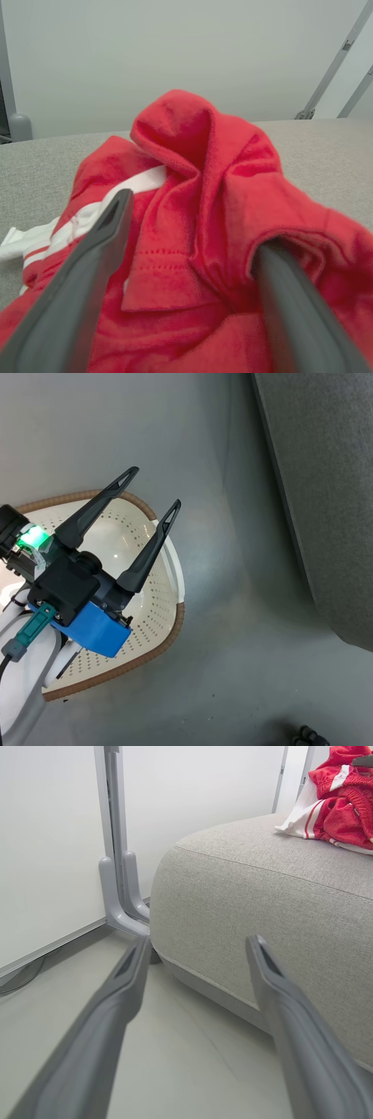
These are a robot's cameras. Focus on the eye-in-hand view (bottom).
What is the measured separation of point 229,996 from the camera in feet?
1.483

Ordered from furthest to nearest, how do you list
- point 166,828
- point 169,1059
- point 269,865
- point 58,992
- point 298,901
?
1. point 166,828
2. point 58,992
3. point 169,1059
4. point 269,865
5. point 298,901

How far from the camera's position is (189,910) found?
423mm

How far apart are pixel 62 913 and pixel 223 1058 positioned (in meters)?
0.480

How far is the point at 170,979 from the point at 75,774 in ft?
1.622

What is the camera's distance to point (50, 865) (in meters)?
0.547

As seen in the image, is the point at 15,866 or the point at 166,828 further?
the point at 166,828

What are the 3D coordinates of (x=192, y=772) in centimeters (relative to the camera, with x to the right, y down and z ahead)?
(2.1, -50.0, 77.0)

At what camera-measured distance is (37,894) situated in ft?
1.798

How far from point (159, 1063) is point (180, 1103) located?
0.077 meters

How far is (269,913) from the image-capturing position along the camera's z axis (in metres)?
0.335

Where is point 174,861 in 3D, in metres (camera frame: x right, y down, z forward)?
(-0.019, -0.123, 0.435)

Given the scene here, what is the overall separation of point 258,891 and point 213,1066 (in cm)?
32.8

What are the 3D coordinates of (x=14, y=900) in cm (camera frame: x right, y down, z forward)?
(-33.9, -6.4, 51.7)

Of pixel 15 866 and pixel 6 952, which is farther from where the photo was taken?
pixel 6 952

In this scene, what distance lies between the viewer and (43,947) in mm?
608

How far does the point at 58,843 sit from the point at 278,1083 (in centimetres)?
63.0

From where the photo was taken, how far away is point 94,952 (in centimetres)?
71.6

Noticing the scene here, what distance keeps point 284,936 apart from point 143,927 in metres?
0.458

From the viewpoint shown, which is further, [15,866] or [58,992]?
[58,992]

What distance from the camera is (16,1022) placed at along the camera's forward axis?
531mm

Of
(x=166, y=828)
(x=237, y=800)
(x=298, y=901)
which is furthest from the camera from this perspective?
(x=237, y=800)

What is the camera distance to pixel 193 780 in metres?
0.783
